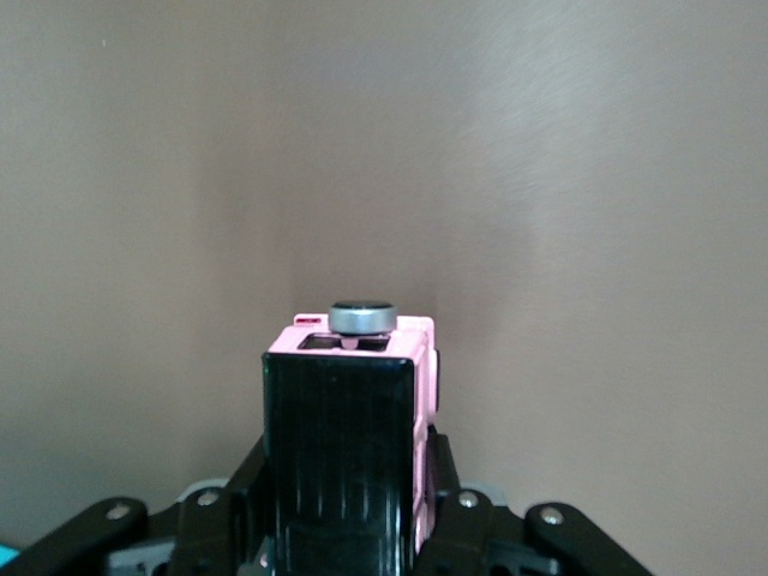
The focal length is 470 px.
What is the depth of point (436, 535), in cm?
9.9
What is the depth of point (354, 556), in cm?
12.2
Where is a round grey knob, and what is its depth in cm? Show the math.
Location: (351, 317)
Edge pixels: (329, 318), (396, 318)
Apparent span = 396 - 329 = 67 px
True span ≈ 2.0 cm
Distance = focal length · true span / apparent span = 470 · 2.0 / 67 = 14.0 cm
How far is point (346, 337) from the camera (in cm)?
13.2
